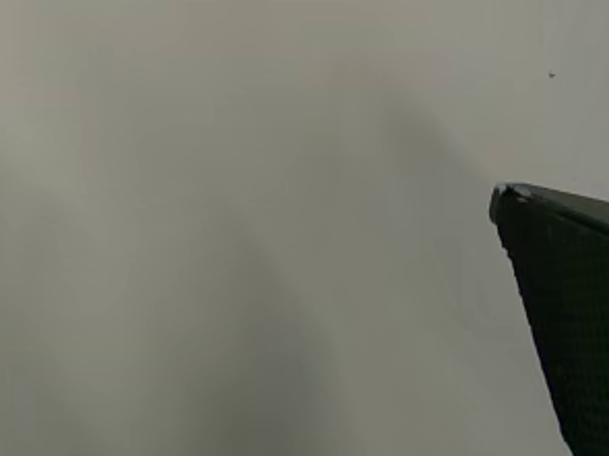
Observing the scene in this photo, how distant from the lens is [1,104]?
0.422 ft

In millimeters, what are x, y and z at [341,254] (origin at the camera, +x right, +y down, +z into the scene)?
(5, 4, 138)

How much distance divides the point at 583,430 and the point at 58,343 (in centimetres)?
7.3

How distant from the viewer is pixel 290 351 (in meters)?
0.133

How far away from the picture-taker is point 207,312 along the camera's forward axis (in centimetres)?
13.2

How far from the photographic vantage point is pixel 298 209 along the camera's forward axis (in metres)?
0.138

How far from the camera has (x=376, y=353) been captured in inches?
5.31

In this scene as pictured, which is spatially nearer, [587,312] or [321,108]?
[587,312]

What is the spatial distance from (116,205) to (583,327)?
0.073 m

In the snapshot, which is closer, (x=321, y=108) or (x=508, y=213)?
(x=508, y=213)

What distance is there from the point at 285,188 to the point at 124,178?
0.088ft

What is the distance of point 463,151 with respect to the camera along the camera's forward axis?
0.477 ft

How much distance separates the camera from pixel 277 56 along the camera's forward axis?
14.2cm

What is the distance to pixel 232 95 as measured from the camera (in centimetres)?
13.9

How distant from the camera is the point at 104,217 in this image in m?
0.130

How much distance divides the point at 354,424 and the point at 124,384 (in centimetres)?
3.6

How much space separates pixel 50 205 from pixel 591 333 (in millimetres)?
81

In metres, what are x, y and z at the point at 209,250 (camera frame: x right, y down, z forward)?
(-0.016, 0.004, 0.133)

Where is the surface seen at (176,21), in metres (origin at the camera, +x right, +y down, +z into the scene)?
(-0.022, -0.036, 0.139)
